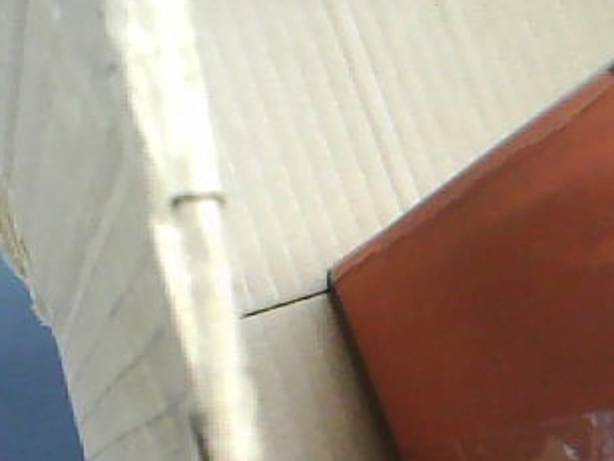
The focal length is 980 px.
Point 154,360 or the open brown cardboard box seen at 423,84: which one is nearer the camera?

I'd say point 154,360.

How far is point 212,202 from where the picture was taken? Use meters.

Looks like 0.091 meters.

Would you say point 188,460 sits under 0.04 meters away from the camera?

No.

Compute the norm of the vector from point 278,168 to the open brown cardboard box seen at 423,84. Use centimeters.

Roughly 5.9 centimeters in a straight line.

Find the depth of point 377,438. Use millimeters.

Estimated at 281 millimeters.

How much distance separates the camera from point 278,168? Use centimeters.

Roughly 29.5 centimeters from the viewpoint.

